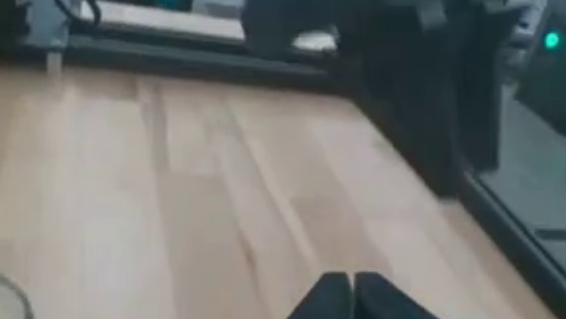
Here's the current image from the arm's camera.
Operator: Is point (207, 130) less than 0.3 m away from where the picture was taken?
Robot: No.
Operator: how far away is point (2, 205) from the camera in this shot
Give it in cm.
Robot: 37.1 cm.
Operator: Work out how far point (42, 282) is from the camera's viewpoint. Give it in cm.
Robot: 32.4 cm.
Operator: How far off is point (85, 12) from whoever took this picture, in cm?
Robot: 60.3 cm.
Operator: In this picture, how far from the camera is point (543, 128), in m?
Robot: 3.288 m.
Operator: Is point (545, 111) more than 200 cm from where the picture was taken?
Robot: Yes.
